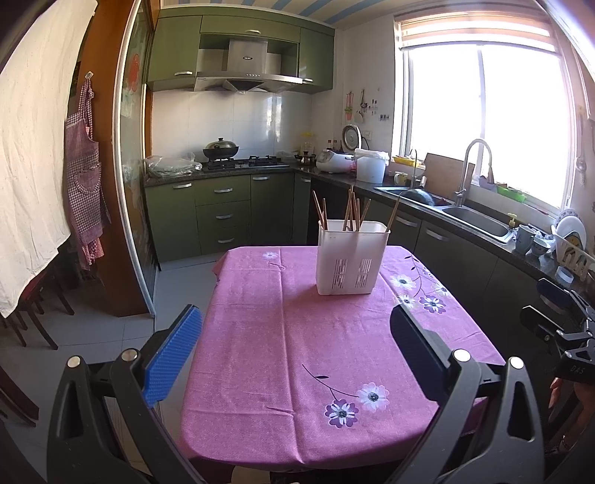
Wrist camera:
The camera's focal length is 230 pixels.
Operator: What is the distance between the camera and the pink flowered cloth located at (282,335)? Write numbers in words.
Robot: Thirty-nine centimetres.
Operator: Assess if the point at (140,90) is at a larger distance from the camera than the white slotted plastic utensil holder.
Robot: Yes.
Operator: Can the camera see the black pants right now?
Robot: No.
